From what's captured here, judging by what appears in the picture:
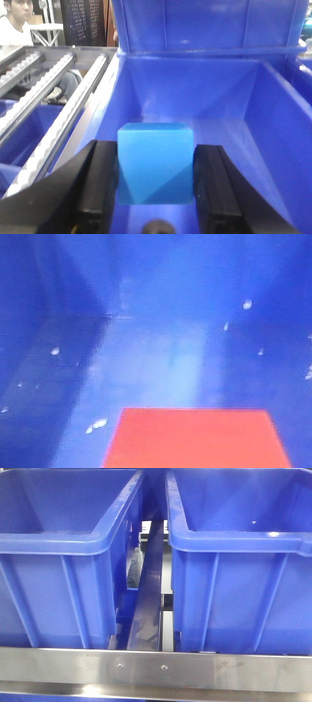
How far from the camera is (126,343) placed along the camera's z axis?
1.940 ft

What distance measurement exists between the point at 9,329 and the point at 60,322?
0.089 meters

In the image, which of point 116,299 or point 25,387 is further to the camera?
point 116,299

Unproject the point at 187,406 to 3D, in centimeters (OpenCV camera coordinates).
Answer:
(2.9, 5.2, 50.9)

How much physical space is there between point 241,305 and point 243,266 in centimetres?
4.6

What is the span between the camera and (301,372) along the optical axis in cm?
54.0

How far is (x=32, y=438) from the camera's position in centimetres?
48.7

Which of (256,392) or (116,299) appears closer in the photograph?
(256,392)

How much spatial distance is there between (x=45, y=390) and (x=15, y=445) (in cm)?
7.0

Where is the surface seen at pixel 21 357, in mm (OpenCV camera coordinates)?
(-135, 7, 569)

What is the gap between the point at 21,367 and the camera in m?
0.564

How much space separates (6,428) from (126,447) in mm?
411

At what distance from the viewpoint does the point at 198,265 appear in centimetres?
58.1

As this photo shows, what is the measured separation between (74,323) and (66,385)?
104 millimetres

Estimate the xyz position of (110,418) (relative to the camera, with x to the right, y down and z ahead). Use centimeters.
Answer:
(-4.1, 6.2, 50.2)

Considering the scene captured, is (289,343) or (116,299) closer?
(289,343)

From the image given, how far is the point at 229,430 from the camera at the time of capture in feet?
0.388

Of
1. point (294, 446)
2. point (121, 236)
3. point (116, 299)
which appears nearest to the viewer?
point (294, 446)

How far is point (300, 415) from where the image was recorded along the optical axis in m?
0.493

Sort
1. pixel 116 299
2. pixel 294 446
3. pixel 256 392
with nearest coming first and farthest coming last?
1. pixel 294 446
2. pixel 256 392
3. pixel 116 299

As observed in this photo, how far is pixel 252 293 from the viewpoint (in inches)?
23.19

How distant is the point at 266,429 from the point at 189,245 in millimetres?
468

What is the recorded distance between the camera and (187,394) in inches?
20.59
